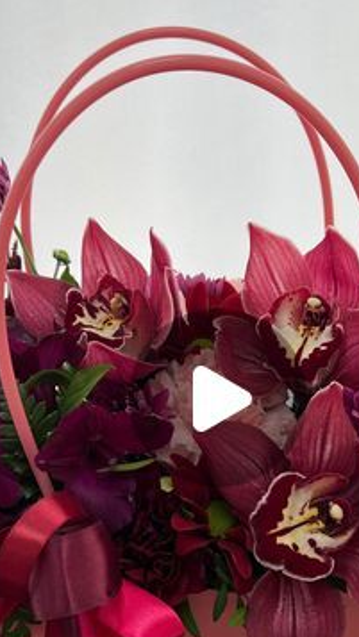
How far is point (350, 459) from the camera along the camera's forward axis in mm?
469

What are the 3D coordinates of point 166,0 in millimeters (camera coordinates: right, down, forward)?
(-16, -436, 1244)

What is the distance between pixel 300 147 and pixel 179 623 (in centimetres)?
96

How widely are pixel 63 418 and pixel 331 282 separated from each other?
186 mm

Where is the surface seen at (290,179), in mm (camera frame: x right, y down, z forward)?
(166, -207, 1314)

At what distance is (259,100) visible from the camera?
1286 mm

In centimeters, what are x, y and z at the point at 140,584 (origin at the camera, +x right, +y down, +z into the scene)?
(-2, 15, 48)

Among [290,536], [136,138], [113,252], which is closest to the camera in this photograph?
[290,536]

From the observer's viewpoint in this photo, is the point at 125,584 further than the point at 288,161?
No

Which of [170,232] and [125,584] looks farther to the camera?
[170,232]

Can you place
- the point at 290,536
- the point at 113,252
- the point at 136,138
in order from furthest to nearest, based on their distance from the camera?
1. the point at 136,138
2. the point at 113,252
3. the point at 290,536

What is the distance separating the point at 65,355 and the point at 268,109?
0.85m

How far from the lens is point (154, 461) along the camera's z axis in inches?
18.9

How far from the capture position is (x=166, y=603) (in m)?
0.48

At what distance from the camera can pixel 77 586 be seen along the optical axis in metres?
0.45

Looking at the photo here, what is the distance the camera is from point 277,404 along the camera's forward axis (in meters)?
0.53

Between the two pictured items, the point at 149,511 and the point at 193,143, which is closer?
the point at 149,511

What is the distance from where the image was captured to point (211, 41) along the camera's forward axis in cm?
55

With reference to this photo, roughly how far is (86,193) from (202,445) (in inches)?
35.7

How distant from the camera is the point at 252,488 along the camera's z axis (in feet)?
1.53

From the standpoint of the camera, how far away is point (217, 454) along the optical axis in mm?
467

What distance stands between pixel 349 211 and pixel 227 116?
0.23m

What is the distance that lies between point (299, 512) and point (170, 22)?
96cm
